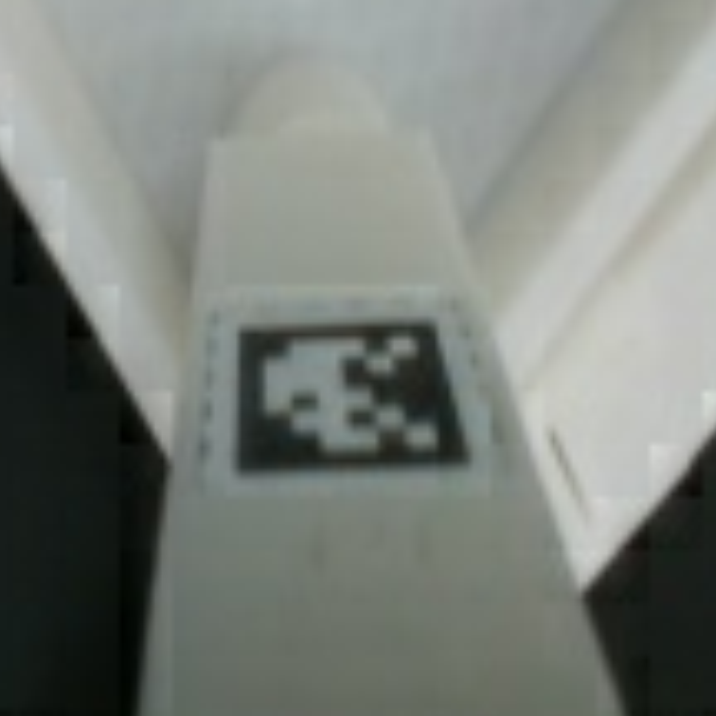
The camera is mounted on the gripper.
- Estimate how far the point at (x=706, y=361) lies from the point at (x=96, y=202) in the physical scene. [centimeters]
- 9.2 cm
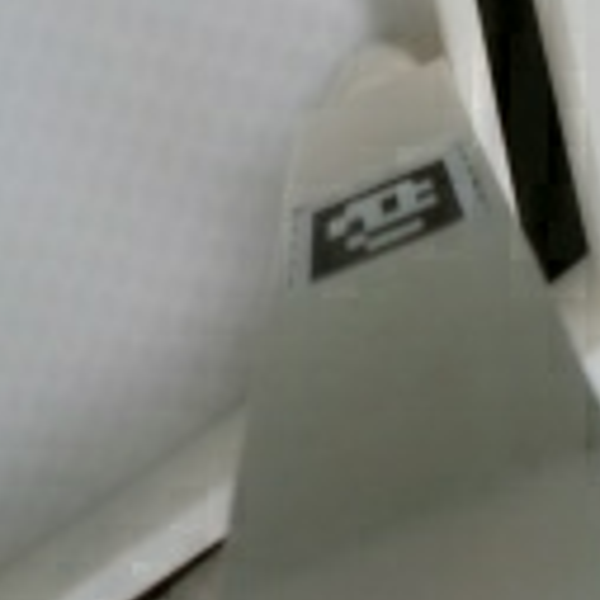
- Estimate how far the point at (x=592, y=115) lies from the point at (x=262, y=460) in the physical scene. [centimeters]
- 10.7 cm
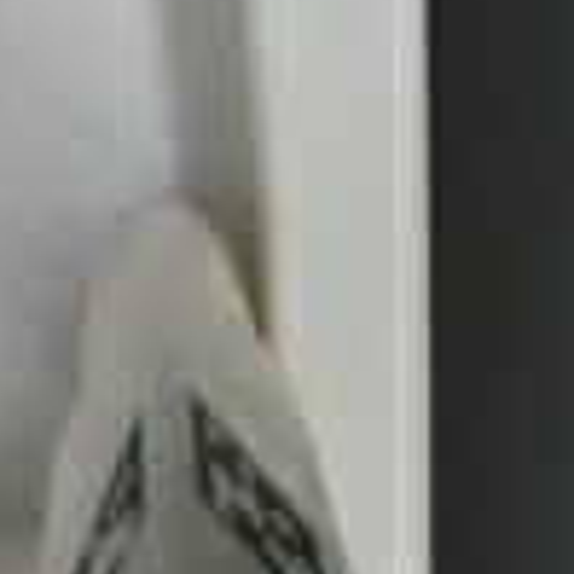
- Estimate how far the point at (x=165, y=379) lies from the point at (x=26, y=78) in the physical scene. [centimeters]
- 8.1 cm
